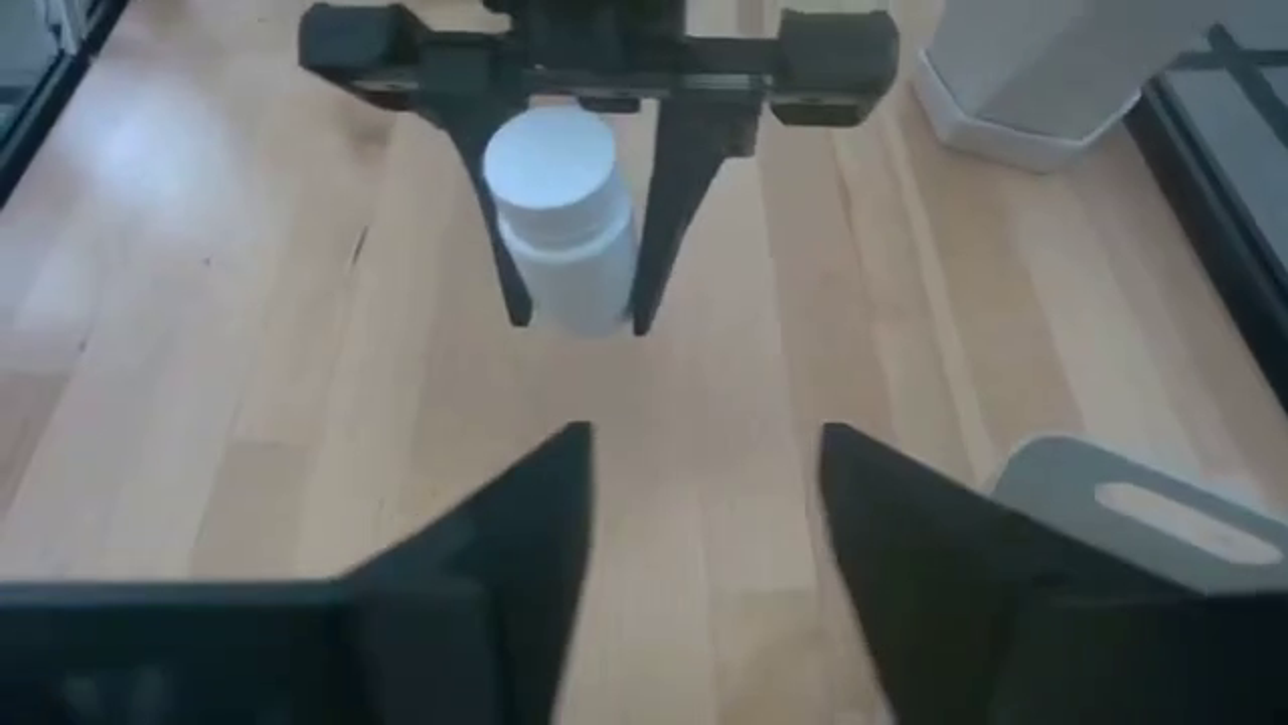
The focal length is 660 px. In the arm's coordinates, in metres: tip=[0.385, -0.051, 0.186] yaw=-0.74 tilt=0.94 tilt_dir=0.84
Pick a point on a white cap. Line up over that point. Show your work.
White cap: at (560, 194)
Where the gripper would land: (672, 663)
Error right in the image ~ -0.032 m
Error up in the image ~ 0.084 m
Image right, in the arm's axes = (cos(yaw), sin(yaw)) = (cos(-0.74), sin(-0.74)) = (0.738, -0.674)
Image up, in the arm's axes = (-sin(yaw), cos(yaw)) = (0.674, 0.738)
Move = error right * image right + error up * image up = -0.032 * (0.738, -0.674) + 0.084 * (0.674, 0.738) = (0.033, 0.084) m
Goal = tip + move = (0.385, -0.051) + (0.033, 0.084) = (0.418, 0.033) m
Distance to move = sqrt(0.033**2 + 0.084**2) = 0.090 m
Lined up to begin with (within 0.02 m)? 0.090 >= 0.02, so no
